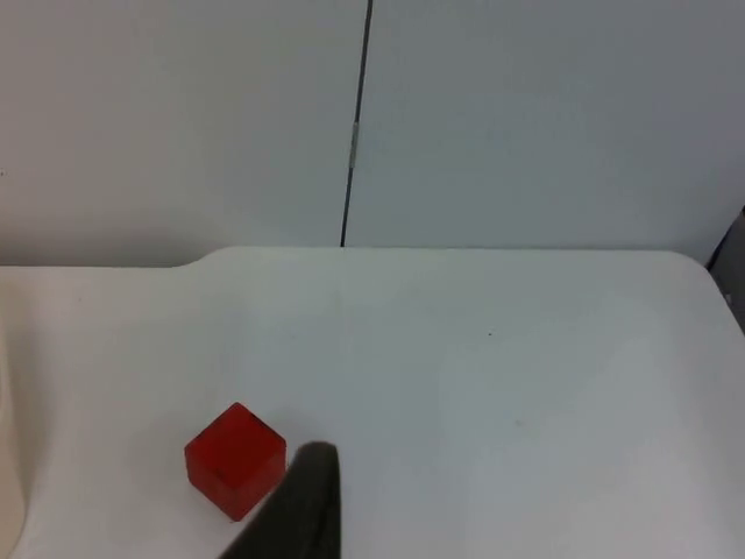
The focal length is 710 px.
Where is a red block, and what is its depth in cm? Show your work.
Position in the image: (236, 459)
Edge pixels: (203, 493), (269, 427)
Size in the image = sqrt((269 - 203)**2 + (493 - 427)**2) = 93 px
True size ~ 6.4 cm
Distance from the camera = focal length * true size / size in the image = 710 * 6.4 / 93 = 48.9 cm
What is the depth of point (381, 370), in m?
0.60
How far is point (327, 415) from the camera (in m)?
0.56
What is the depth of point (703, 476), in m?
0.56
